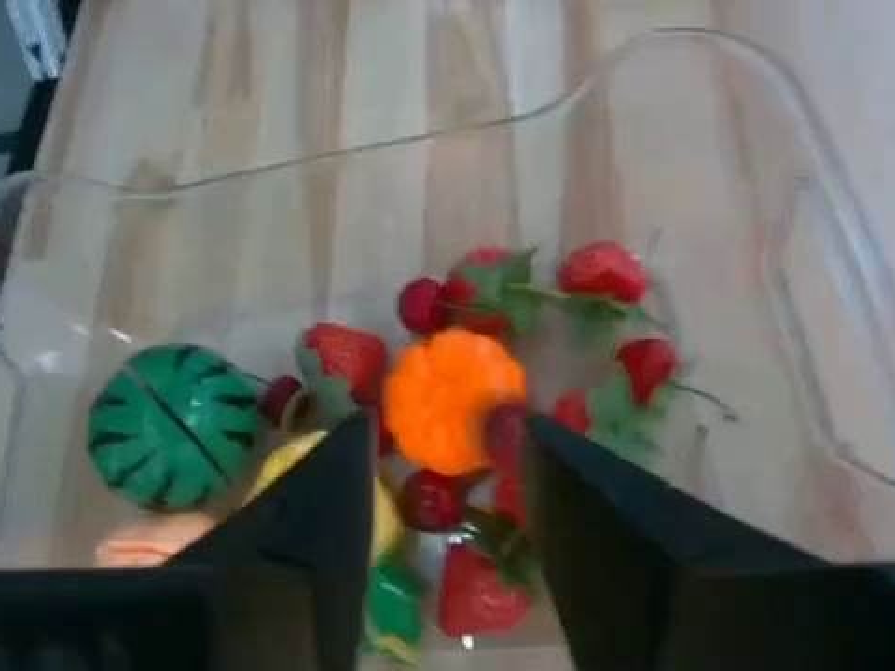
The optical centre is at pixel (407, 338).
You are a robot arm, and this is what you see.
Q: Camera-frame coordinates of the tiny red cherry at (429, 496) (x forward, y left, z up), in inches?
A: 8.3, -0.4, -2.2
